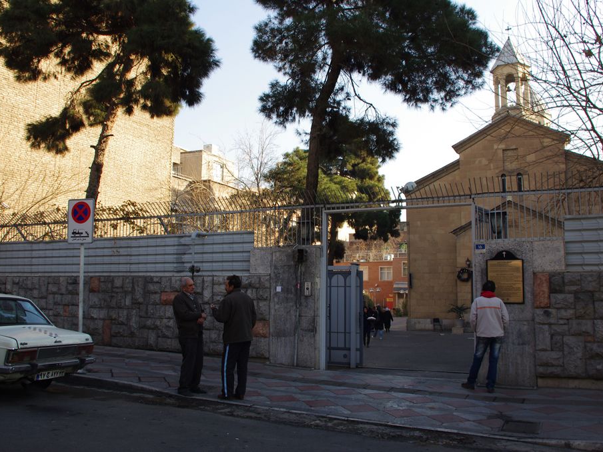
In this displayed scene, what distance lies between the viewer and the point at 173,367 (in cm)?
1047

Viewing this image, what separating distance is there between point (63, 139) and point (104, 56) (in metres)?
2.67

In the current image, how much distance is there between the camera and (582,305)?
9012mm

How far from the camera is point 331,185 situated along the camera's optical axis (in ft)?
104

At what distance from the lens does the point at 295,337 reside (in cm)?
1080

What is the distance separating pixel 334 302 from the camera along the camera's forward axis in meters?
11.3

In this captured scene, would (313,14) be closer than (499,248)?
No

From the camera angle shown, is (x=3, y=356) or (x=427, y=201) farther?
(x=427, y=201)

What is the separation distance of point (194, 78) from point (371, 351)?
30.9 feet

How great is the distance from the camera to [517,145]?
27.4 m

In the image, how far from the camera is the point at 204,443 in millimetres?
5724

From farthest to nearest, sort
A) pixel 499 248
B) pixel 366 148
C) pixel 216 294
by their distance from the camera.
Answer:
pixel 366 148 → pixel 216 294 → pixel 499 248

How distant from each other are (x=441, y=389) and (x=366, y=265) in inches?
2252

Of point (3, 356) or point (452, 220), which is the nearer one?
point (3, 356)

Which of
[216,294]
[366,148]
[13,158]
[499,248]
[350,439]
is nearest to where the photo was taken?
[350,439]

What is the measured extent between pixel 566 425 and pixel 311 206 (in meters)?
5.86

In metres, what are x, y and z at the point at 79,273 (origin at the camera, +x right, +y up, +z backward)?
(-5.57, -1.18, -13.70)

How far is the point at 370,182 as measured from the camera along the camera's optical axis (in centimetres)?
3477

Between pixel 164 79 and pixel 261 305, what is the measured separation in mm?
7649

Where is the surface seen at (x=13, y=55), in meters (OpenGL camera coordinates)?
(-7.87, 4.65, -14.90)

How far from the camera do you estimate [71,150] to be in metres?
29.3

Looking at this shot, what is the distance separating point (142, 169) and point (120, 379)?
26.5m

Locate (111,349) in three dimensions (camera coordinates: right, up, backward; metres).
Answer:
(-4.40, -2.87, -12.69)
